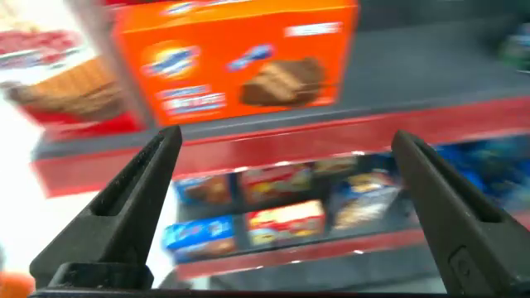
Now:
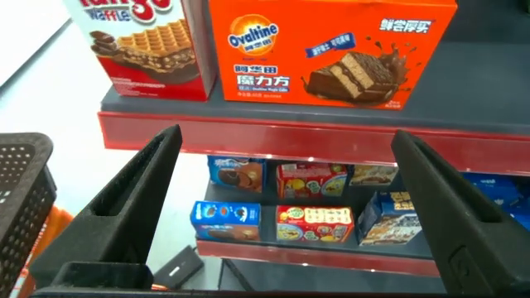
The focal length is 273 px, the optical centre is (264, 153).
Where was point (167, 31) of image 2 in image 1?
[81, 70]
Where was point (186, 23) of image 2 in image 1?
[101, 60]
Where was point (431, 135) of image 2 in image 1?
[365, 122]
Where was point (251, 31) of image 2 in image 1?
[170, 56]
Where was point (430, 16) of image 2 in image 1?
[335, 18]
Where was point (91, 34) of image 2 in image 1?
[1, 85]
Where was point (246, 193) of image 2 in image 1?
[215, 206]
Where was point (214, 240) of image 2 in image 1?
[194, 260]
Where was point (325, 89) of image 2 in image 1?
[259, 98]
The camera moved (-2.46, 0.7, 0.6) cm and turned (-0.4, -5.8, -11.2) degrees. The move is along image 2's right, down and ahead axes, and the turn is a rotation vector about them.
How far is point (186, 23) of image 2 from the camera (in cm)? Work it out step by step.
Same point in image 1: (101, 60)
Lens distortion: small
Corrected for the turn = (101, 60) rotated by (0.4, 5.8, 11.2) degrees = (156, 37)
Disparity in x = 156 - 186 = -30 px
Pixels from centre = 156 - 264 = -108 px
Depth = (focal length × move right - pixels from centre × move ahead) / disparity = (273 × (-2.46) - (-108) × 0.6) / (-30) = (-671.58 - (-64.8)) / (-30) = -606.78 / (-30) = 20.2 cm
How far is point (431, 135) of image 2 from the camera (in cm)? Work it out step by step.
Same point in image 1: (365, 122)
Lens distortion: small
Corrected for the turn = (365, 122) rotated by (0.4, 5.8, 11.2) degrees = (402, 143)
Disparity in x = 402 - 431 = -29 px
Pixels from centre = 402 - 264 = 138 px
Depth = (focal length × move right - pixels from centre × move ahead) / disparity = (273 × (-2.46) - 138 × 0.6) / (-29) = (-671.58 - 82.8) / (-29) = -754.38 / (-29) = 26.0 cm
